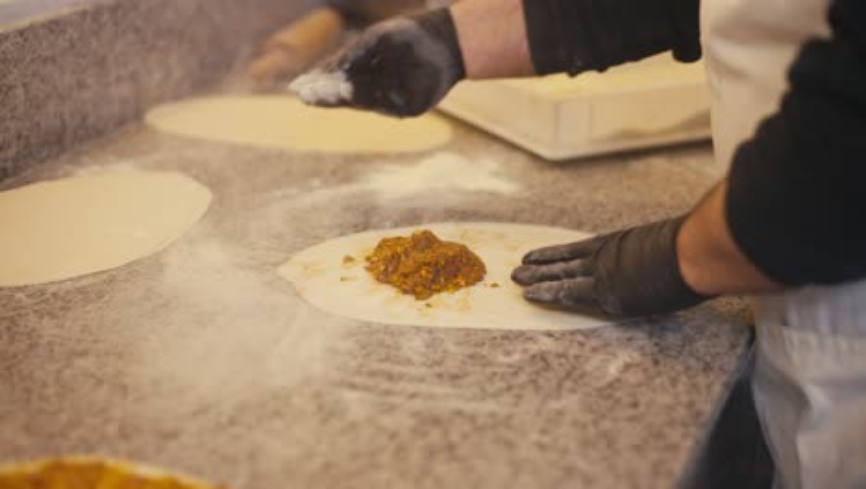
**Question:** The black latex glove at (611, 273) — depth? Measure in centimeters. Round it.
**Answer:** ~118 cm.

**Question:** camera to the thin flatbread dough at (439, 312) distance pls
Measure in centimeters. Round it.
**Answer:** ~122 cm.

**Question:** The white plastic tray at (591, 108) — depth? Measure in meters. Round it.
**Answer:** ~1.55 m.

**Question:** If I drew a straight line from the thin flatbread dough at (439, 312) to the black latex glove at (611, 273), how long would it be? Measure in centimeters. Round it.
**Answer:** ~18 cm.

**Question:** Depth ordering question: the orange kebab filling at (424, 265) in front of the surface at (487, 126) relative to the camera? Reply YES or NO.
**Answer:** YES.

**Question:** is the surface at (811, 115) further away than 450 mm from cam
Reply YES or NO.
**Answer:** YES.

